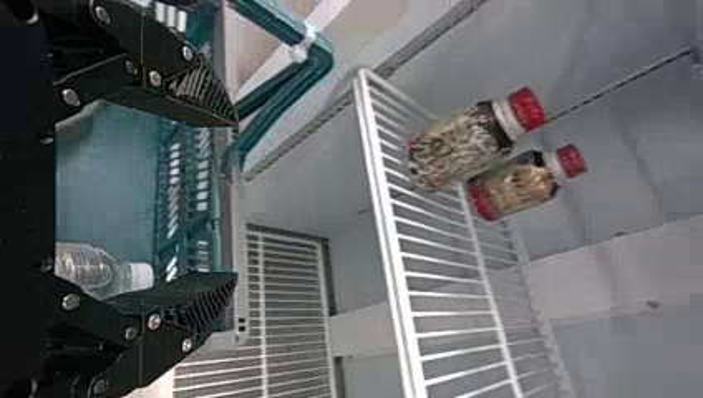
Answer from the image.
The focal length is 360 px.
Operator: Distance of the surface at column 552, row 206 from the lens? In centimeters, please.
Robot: Roughly 54.9 centimeters.
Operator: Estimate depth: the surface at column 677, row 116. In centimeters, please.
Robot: The surface at column 677, row 116 sits about 46.4 centimeters away.
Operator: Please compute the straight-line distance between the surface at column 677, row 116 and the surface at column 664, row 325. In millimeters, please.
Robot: About 267 millimeters apart.
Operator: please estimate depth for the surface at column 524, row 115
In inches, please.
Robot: Roughly 12.2 inches.
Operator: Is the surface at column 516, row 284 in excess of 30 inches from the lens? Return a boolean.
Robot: false
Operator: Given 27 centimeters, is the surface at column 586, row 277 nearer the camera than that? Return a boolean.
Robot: false
